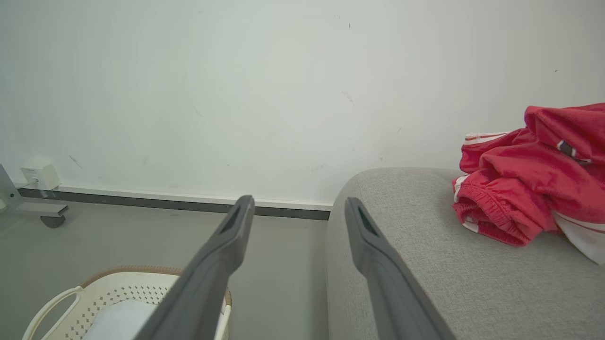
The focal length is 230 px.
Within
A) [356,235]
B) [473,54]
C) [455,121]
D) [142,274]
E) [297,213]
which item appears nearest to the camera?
[356,235]

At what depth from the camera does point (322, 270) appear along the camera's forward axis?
664 mm

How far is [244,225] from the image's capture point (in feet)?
0.300

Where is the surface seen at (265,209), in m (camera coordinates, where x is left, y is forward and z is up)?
(0.133, 0.837, -0.076)

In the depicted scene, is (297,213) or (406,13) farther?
(297,213)

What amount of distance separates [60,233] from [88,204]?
0.158m

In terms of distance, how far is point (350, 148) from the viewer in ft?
2.305

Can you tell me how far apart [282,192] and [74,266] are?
25.36 inches

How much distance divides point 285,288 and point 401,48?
0.683 m

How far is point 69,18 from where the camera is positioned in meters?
0.548

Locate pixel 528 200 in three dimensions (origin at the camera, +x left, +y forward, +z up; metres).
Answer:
(-0.239, 0.230, -0.012)

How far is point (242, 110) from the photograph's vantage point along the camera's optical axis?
0.657 m

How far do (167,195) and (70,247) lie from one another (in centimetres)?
31.6

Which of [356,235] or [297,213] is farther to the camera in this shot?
[297,213]

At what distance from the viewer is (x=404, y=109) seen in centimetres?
63.2

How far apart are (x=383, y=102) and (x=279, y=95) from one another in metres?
0.286

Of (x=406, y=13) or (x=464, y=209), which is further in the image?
(x=406, y=13)

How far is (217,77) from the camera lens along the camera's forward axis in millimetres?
615

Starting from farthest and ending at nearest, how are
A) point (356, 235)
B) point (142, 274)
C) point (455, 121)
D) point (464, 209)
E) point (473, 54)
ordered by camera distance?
1. point (455, 121)
2. point (473, 54)
3. point (142, 274)
4. point (464, 209)
5. point (356, 235)

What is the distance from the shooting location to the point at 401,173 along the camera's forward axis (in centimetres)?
43.6

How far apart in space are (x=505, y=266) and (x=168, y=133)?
82.7 cm

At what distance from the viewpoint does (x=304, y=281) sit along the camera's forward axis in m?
0.634

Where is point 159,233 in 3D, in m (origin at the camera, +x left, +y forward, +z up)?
(0.471, 0.751, -0.147)
